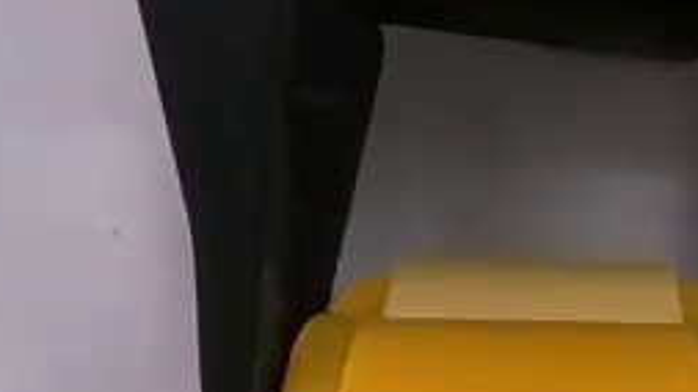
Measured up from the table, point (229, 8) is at 0.057 meters.
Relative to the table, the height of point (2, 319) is 0.000 meters.
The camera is 0.140 meters above the table.
